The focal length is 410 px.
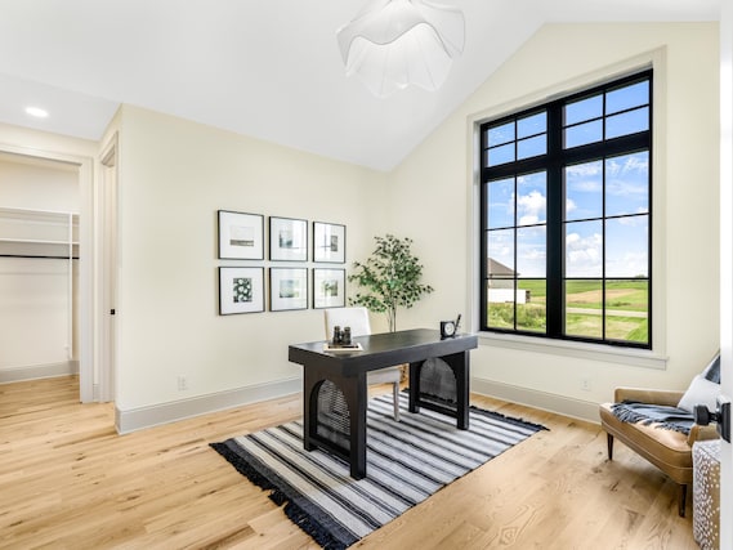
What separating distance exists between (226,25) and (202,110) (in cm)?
84

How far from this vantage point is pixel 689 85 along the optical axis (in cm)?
304

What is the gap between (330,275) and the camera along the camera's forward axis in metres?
4.74

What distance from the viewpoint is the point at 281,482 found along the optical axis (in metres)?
2.51

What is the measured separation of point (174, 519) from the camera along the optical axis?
215cm

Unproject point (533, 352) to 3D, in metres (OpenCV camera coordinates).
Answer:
(1.59, 0.74, 3.94)

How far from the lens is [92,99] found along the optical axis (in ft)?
10.5

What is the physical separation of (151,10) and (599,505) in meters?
4.07

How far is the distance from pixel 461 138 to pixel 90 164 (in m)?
3.83

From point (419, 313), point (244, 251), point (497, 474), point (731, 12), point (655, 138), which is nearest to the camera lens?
point (731, 12)

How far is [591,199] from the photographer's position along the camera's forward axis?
12.1 feet

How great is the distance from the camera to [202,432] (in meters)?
3.32

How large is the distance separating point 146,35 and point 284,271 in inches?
90.2

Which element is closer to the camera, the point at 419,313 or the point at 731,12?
the point at 731,12

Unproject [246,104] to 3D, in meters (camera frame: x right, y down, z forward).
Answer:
(-1.08, -1.52, 3.67)

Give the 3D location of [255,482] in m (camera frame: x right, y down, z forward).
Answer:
(-0.68, 1.27, 2.51)

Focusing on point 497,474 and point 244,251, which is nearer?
point 497,474

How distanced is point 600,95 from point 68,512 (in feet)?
16.0

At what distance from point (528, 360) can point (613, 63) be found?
8.73 feet

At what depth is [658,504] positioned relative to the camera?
2.31 m

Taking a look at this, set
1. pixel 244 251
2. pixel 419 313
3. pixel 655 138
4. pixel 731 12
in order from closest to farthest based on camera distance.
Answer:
pixel 731 12
pixel 655 138
pixel 244 251
pixel 419 313

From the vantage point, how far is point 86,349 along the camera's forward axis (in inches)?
160
